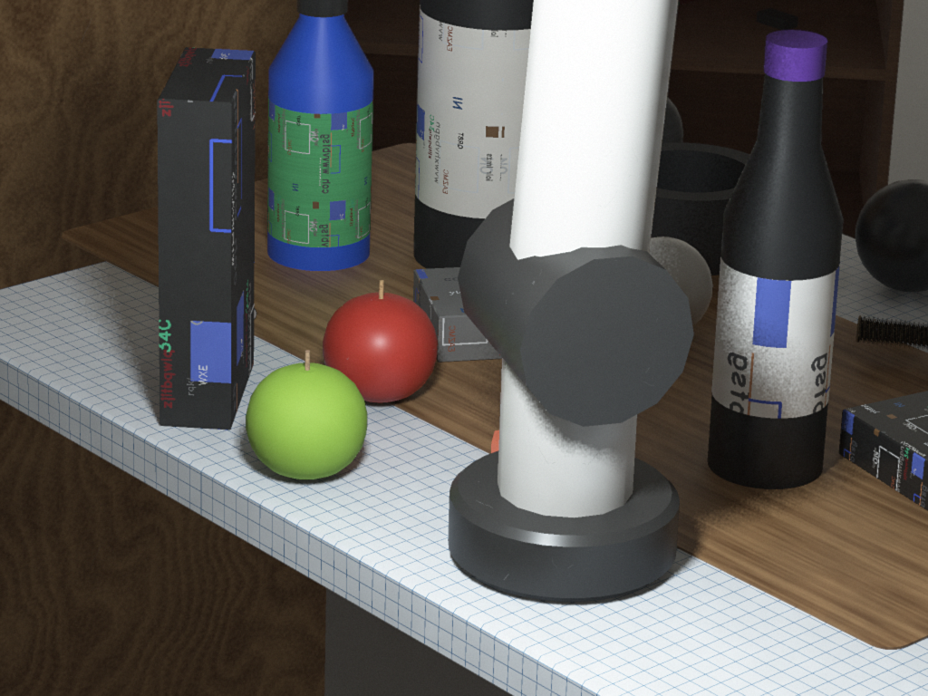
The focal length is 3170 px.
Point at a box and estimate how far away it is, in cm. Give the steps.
Pixel: (206, 236)
Edge pixels: (206, 48), (206, 428)
Size in pixels = 428 - 48 = 380 px
True size: about 20.0 cm
Depth = focal length * true size / size in pixels = 3170 * 20.0 / 380 = 166.8 cm
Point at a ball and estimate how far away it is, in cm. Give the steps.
Pixel: (896, 236)
Edge pixels: (891, 183), (891, 287)
Size in pixels = 287 - 183 = 104 px
True size: about 6.1 cm
Depth = focal length * true size / size in pixels = 3170 * 6.1 / 104 = 185.9 cm
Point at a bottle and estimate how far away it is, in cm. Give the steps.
Pixel: (778, 285)
Edge pixels: (762, 488), (797, 30)
Size in pixels = sqrt((797 - 762)^2 + (488 - 30)^2) = 459 px
True size: about 23.6 cm
Depth = focal length * true size / size in pixels = 3170 * 23.6 / 459 = 163.0 cm
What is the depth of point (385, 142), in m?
3.959
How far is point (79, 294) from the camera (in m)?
1.840
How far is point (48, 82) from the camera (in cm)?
217.2
